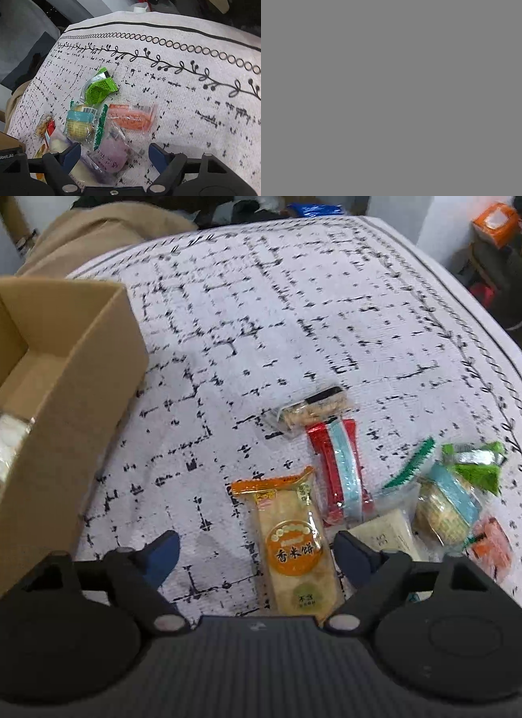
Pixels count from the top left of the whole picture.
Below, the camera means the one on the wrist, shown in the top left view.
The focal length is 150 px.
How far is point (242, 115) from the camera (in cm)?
9.9
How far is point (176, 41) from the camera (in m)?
0.168
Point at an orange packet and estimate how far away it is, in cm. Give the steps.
Position in the image: (132, 117)
Opposite edges: (107, 116), (154, 118)
Size in the image = √((154 − 107)² + (118 − 116)²) = 47 px
Physical size ≈ 5.3 cm
Distance from the camera = focal length × physical size ÷ size in the image = 150 × 5.3 ÷ 47 = 16.9 cm
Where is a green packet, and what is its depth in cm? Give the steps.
Position in the image: (100, 89)
Opposite edges: (83, 99), (111, 78)
Size in the image = √((111 − 83)² + (99 − 78)²) = 35 px
Physical size ≈ 4.8 cm
Distance from the camera = focal length × physical size ÷ size in the image = 150 × 4.8 ÷ 35 = 20.6 cm
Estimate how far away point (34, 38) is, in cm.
154.9
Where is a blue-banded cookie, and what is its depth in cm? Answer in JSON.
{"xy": [80, 123], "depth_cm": 19.0}
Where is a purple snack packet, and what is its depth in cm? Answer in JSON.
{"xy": [112, 155], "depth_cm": 15.1}
